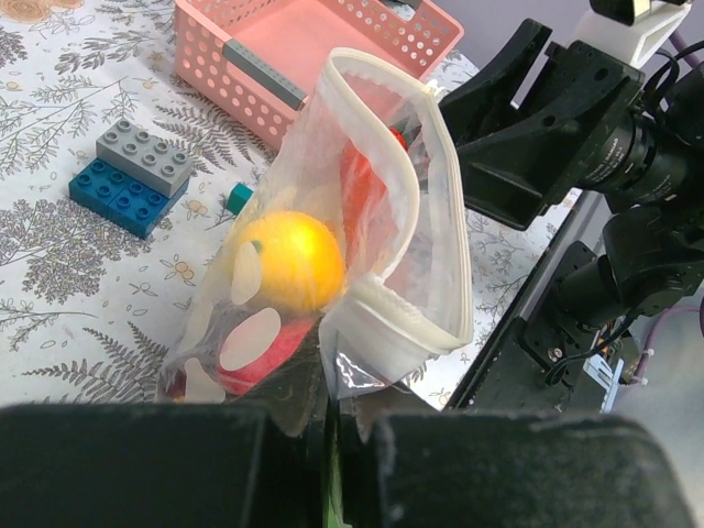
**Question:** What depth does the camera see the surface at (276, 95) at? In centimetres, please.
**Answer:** 39.6 cm

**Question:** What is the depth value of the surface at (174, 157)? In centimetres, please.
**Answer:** 35.9 cm

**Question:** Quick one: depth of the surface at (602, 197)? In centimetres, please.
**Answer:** 68.2 cm

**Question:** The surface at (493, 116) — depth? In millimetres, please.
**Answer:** 314 mm

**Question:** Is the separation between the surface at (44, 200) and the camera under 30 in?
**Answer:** yes

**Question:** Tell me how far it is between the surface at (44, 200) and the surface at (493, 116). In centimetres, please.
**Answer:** 32.7 cm

